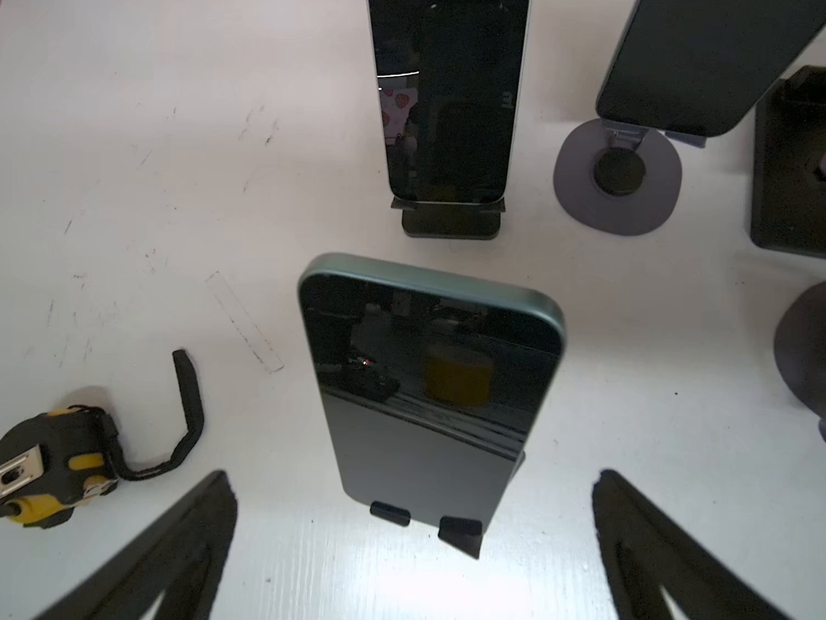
Q1. For alignment with the phone at 436,351, how much vertical motion in the tool frame does the gripper need, in m? Return JSON. Use signs: + is down.
A1. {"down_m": -0.025}

Q2. Side offset from my fingertips to the round-based stand at 616,185, in m? Return JSON. Count right as positive.
A2. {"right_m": 0.142}

Q3. In which lateral direction, left or right, does the grey stand at 428,220 sit relative to the gripper? Return JSON.
A3. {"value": "right"}

Q4. what sideways move puts the gripper in line with the phone at 436,351, in m? Return JSON. Count right as positive.
A4. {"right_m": 0.007}

Q5. For the gripper to line up with the round-based stand at 616,185, what vertical move in the gripper's own frame is needed, in m? Return JSON. Positive means down.
A5. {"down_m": -0.025}

